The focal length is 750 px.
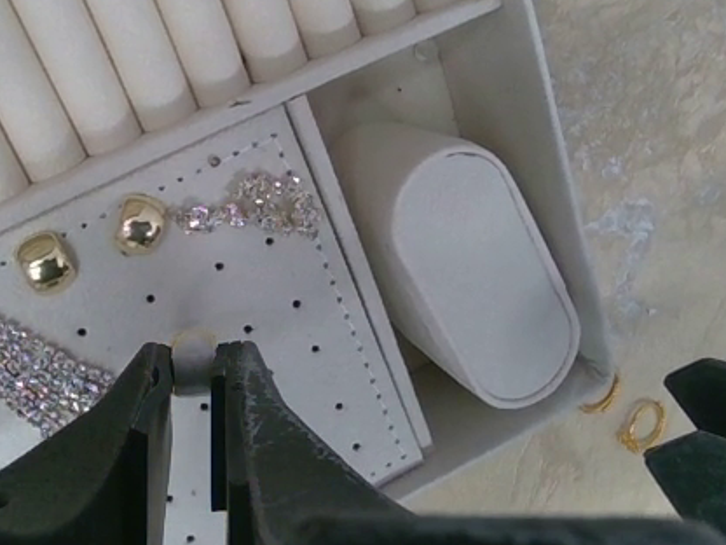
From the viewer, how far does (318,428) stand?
0.181 meters

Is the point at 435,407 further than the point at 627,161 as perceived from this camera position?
No

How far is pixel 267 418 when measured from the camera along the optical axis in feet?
0.334

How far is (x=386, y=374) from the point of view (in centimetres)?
18.4

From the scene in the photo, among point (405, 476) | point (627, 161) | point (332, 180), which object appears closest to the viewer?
point (332, 180)

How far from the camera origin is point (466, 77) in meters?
0.192

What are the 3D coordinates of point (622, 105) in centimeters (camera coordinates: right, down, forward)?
(9.2, -6.1, 28.6)

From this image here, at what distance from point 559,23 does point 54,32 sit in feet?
0.599

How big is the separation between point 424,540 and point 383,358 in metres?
0.150

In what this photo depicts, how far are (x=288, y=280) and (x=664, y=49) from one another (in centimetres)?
19.0

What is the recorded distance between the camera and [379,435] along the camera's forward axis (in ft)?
0.617

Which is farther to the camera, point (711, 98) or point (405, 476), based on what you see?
point (711, 98)

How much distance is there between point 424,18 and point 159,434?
11.0cm

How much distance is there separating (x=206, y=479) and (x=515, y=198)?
9.5 centimetres

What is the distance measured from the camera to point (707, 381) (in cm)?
19.8

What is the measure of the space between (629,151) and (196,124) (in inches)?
7.75

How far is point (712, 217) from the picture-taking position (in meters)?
0.321

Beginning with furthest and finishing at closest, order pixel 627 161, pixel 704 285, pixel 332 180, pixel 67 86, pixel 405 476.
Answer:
pixel 704 285 → pixel 627 161 → pixel 405 476 → pixel 332 180 → pixel 67 86

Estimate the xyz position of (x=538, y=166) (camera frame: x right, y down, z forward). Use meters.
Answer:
(0.039, -0.025, 0.180)

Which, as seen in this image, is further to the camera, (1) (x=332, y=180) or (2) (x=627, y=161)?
(2) (x=627, y=161)

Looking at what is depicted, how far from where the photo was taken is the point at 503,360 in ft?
0.615

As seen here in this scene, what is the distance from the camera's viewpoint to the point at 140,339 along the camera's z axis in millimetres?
158

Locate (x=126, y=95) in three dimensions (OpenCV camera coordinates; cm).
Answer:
(-4.9, -3.7, 15.0)
